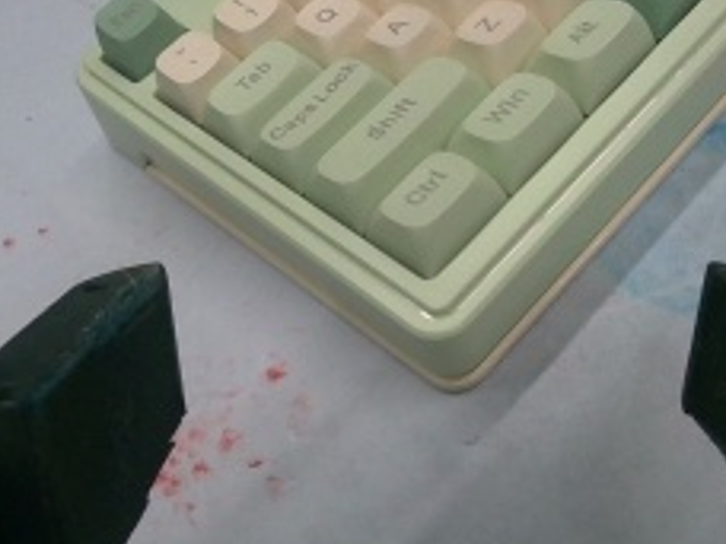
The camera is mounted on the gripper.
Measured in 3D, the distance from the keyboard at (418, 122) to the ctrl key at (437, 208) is 2.2cm.
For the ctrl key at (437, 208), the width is 2.2cm.
